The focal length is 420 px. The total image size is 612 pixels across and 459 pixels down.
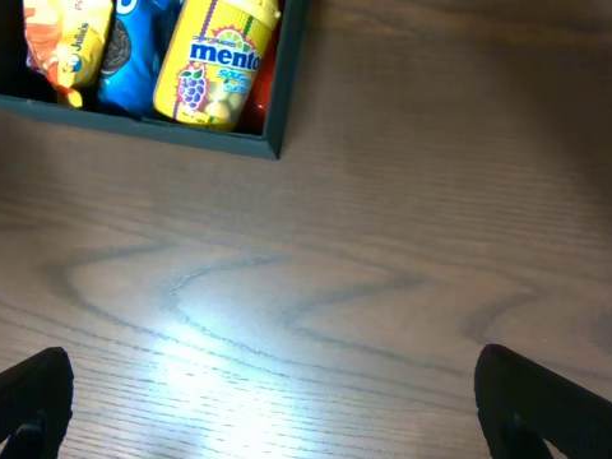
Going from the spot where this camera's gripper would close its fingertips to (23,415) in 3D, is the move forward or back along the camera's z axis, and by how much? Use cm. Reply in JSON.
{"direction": "back", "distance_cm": 1.9}

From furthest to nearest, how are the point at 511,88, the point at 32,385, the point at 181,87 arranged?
the point at 511,88 > the point at 181,87 > the point at 32,385

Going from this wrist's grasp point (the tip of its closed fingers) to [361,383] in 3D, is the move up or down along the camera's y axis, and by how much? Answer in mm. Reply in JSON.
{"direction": "down", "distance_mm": 84}

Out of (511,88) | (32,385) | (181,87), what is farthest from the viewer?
(511,88)

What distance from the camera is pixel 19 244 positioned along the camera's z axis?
322 mm

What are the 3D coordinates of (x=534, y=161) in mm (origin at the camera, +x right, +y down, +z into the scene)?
(167, -50, 319)

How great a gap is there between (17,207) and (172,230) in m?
0.135

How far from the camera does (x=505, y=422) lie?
8.5 cm

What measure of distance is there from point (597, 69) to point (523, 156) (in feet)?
0.263

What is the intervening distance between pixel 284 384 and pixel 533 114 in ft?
0.905

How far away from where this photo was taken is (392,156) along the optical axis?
1.049 feet

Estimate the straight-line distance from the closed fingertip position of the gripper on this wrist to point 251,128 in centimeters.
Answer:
22.0

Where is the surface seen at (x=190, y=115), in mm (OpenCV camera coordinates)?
(-69, -69, 243)

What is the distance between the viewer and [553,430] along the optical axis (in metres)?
0.071

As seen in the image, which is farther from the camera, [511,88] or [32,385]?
[511,88]

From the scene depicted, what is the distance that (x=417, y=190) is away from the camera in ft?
1.050

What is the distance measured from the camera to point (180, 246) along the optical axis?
322 millimetres

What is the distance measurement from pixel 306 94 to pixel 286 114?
2.4cm

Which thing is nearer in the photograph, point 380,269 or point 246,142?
point 246,142

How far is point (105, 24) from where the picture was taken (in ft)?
0.796

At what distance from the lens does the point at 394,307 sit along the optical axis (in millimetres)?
322

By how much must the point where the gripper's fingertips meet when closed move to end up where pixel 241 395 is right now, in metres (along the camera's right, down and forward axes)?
(-0.042, 0.097, 0.229)

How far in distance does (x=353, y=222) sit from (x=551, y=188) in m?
0.146

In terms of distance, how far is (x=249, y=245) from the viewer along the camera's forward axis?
32.2cm

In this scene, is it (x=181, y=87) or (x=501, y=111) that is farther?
(x=501, y=111)

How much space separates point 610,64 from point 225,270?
0.321m

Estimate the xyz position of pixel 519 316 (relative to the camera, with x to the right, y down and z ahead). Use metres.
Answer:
(0.157, 0.065, 0.321)
